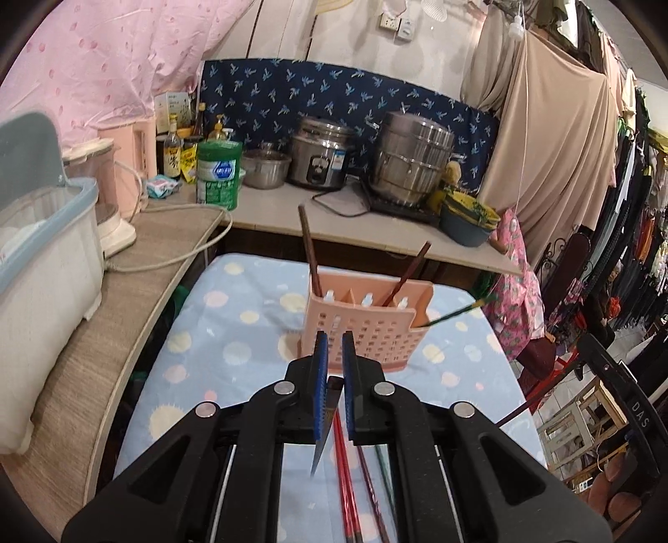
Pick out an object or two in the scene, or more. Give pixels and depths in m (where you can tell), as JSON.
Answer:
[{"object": "dark red chopstick", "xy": [370, 489], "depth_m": 0.233}, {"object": "dark brown chopstick", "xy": [324, 435]}, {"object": "desk", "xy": [234, 301], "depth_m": 0.456}]

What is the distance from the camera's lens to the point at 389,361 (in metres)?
0.386

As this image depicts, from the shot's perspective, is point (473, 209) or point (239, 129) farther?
point (239, 129)

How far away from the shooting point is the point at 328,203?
0.849 meters

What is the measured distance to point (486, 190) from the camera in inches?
41.66

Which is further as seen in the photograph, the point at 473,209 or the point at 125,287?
the point at 473,209

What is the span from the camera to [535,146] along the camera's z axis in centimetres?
86.4

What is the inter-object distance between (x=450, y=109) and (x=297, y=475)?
4.539ft

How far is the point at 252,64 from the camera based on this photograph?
804 mm

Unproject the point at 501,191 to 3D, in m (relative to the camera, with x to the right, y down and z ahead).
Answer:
(0.836, -0.395, 1.047)

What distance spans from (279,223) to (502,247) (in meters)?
0.887

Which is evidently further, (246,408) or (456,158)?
(456,158)

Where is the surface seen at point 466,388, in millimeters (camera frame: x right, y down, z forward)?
(239, 214, 386)

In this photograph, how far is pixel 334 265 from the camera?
838 mm

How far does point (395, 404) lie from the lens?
6.8 centimetres

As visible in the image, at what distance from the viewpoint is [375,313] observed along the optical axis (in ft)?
1.023

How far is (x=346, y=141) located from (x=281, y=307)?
0.680 meters

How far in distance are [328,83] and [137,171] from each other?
33.27 inches
